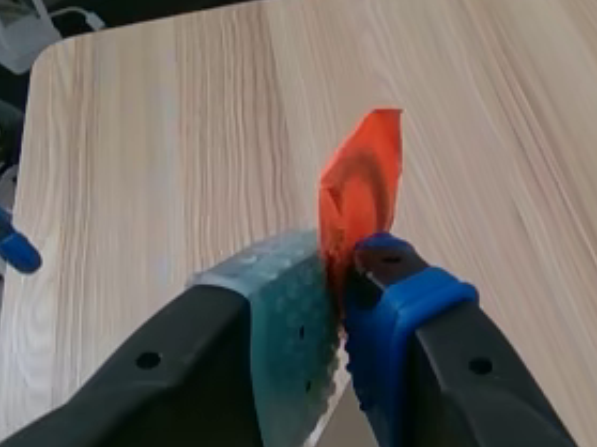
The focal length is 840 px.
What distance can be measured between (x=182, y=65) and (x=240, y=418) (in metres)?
0.635

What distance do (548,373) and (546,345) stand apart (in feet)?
0.062

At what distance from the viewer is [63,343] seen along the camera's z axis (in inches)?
21.31

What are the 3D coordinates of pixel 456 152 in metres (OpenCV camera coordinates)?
(0.113, -0.050, 0.590)

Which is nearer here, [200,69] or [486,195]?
[486,195]

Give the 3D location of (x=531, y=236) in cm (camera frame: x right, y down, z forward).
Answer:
(15.0, 0.8, 52.7)

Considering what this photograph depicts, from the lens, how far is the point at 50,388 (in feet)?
1.706

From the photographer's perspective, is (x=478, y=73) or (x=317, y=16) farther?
(x=317, y=16)

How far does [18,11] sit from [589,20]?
2.807ft

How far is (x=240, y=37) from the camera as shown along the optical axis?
2.381 feet

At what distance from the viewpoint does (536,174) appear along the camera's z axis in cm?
56.3

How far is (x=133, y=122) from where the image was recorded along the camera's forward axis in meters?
0.673

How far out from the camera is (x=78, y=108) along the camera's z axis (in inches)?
27.46

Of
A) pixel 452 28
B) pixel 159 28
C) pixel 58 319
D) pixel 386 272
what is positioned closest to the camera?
pixel 386 272

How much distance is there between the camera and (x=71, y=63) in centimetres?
74.0

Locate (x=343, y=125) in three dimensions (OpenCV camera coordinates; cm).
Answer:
(3.5, -7.3, 63.0)

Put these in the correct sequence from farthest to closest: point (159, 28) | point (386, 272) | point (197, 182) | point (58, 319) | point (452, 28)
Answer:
point (159, 28), point (452, 28), point (197, 182), point (58, 319), point (386, 272)

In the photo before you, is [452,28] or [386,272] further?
[452,28]

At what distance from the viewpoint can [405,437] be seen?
10.4cm

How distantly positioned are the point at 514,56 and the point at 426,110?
90 mm

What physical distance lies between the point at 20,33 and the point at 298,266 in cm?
121.6

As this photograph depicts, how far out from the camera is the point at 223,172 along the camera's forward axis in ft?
2.033

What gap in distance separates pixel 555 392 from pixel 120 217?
32.2 centimetres
